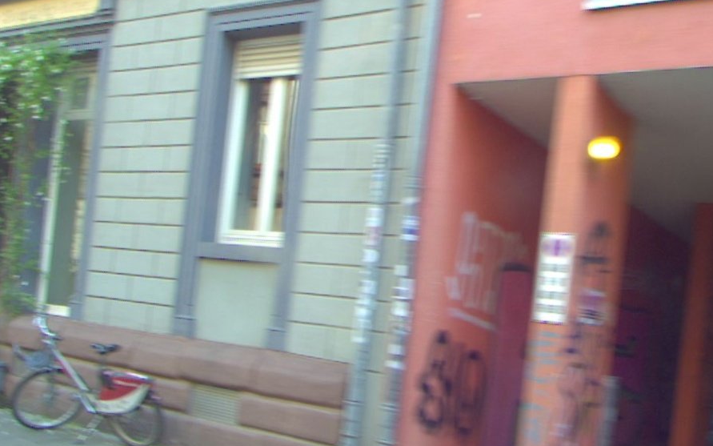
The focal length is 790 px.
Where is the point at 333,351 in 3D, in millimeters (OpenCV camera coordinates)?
(-184, 991, 6345)

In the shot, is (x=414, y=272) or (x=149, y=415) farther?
(x=149, y=415)

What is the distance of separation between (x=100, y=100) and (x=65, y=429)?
3.21 meters

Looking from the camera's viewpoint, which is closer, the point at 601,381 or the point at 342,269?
the point at 601,381

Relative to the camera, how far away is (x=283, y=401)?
6.51 metres

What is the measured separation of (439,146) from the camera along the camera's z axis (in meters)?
6.05

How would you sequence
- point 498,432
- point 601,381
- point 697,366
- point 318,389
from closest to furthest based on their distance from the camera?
point 601,381 < point 318,389 < point 498,432 < point 697,366

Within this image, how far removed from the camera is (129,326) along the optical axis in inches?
310

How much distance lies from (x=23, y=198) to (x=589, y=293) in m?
6.45

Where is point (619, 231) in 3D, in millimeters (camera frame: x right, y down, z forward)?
(2031, 58, 5978)

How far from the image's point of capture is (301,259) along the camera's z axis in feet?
22.0

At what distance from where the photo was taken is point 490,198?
260 inches

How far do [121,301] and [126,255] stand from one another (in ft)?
1.41

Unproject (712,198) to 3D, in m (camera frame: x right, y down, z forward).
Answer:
(3.92, -0.27, 8.48)

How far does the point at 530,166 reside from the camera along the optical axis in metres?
7.20

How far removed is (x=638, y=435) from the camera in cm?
1027

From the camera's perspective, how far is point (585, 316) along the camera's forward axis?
5459mm

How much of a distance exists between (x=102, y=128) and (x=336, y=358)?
12.3 feet

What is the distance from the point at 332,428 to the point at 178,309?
2.14 m

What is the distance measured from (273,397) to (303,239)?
1.29m

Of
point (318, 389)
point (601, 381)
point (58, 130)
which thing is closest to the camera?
point (601, 381)

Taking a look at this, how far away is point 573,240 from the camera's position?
531 cm
